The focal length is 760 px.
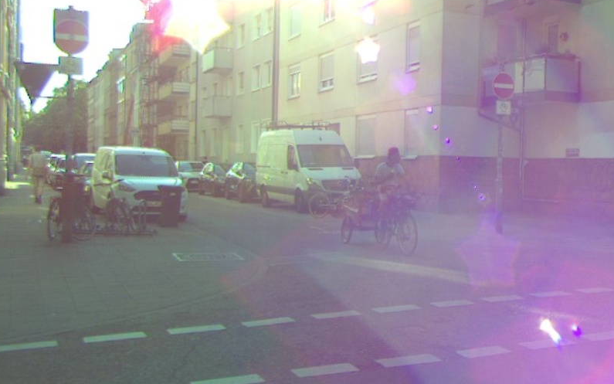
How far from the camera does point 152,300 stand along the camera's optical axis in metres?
9.06

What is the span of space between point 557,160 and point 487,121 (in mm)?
2717

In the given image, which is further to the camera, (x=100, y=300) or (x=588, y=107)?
(x=588, y=107)

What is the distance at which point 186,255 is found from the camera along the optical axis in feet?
41.1

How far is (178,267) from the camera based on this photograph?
11.5m

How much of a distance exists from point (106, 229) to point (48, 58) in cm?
360

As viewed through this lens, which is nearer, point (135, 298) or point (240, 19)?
point (135, 298)

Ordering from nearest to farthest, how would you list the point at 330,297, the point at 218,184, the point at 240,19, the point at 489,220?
the point at 330,297
the point at 489,220
the point at 218,184
the point at 240,19

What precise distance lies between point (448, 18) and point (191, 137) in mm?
39584

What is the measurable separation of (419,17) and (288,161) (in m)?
6.04

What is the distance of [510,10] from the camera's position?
919 inches

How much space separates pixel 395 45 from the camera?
25.7 metres

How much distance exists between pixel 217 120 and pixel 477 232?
36.1 m

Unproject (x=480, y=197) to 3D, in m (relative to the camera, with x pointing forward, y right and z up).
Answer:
(23.48, 5.44, -0.17)

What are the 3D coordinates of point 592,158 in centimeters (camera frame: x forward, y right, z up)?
(2014, 790, 87)

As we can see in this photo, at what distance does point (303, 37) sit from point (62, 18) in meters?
21.3

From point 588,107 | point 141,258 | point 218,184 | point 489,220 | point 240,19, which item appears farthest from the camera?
point 240,19

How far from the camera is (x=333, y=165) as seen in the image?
78.1 feet

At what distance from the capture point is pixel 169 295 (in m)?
9.33

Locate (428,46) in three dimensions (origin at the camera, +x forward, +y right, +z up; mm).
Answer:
(23219, 3751, 4331)

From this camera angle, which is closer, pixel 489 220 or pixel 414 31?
pixel 489 220

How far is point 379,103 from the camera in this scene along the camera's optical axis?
88.2 feet

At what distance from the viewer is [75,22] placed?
46.9 feet
